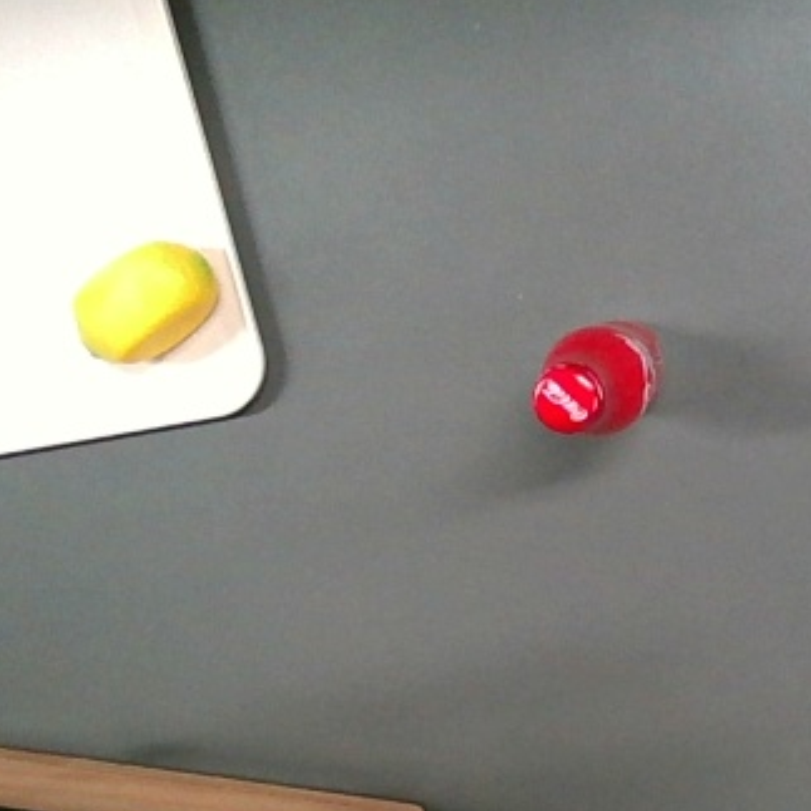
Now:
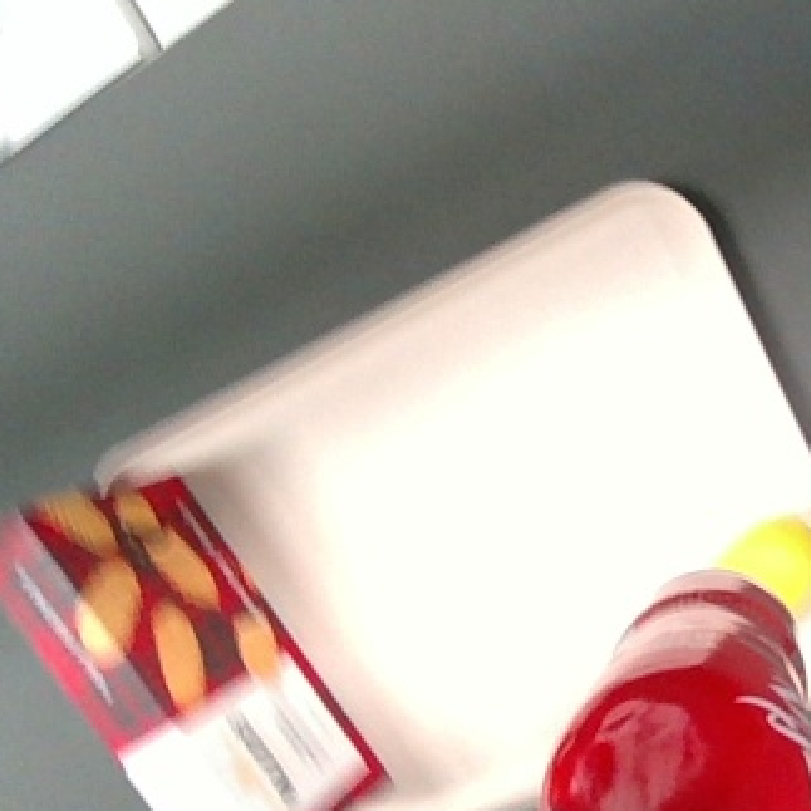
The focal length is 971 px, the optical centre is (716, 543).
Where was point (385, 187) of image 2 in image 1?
out of view
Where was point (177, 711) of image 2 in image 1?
out of view
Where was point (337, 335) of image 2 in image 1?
out of view
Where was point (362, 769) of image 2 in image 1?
out of view
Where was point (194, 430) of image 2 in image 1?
out of view
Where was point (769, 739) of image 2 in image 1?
out of view
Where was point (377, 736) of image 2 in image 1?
out of view
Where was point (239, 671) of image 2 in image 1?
out of view
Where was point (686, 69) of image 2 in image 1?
out of view
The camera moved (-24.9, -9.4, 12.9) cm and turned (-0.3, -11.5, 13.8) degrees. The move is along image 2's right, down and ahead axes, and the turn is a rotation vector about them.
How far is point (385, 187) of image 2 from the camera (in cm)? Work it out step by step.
Same point in image 1: out of view, so can't triangulate
Estimated depth ≈ 44.9 cm
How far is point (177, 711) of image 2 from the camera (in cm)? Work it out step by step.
Same point in image 1: out of view, so can't triangulate
Estimated depth ≈ 47.3 cm
